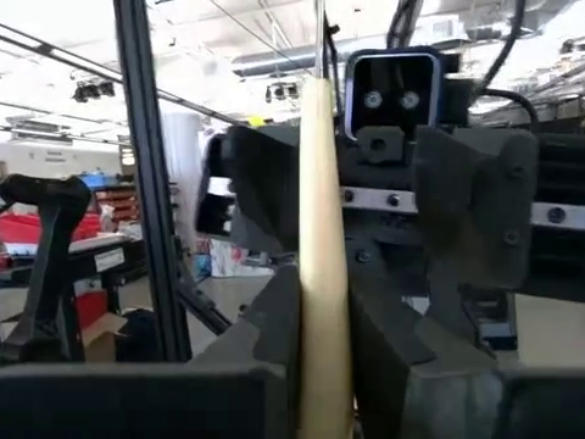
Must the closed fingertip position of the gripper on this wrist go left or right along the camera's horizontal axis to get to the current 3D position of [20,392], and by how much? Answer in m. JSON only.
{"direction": "left", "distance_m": 0.032}

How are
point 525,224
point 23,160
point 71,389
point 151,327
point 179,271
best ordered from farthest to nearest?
point 23,160 → point 151,327 → point 179,271 → point 525,224 → point 71,389

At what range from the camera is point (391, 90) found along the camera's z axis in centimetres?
19.9

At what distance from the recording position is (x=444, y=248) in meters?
0.156

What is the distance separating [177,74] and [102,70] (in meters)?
0.779

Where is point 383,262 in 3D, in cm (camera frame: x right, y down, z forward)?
(4.1, 2.0, 18.1)

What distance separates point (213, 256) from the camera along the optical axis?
4286 millimetres

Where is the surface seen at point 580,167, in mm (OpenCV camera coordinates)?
(113, -20, 156)

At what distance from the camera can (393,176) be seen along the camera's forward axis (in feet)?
0.589

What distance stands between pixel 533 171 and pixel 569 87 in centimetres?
571.5

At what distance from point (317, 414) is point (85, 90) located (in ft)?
17.174

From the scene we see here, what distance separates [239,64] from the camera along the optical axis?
451.8 cm

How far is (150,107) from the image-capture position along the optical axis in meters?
0.501

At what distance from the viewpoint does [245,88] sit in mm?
4612

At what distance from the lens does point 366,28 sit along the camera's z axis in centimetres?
401.3

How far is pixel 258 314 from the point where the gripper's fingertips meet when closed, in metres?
0.036

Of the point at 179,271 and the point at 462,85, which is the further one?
the point at 179,271

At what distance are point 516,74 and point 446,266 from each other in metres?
5.432

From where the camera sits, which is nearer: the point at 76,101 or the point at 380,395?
the point at 380,395

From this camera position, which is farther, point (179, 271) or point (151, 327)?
point (151, 327)

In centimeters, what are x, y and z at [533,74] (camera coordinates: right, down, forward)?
(281.1, -168.7, 462.7)

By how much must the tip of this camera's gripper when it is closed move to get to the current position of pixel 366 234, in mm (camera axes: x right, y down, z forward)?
(25, -11, 70)

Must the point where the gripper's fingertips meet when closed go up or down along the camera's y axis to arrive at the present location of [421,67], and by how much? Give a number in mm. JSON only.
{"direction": "up", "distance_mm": 92}

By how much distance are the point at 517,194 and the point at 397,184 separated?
50 mm

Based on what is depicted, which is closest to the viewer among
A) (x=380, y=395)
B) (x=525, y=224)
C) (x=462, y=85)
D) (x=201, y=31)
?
(x=380, y=395)

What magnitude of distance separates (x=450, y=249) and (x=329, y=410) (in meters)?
0.098

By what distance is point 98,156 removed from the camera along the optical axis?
4675 mm
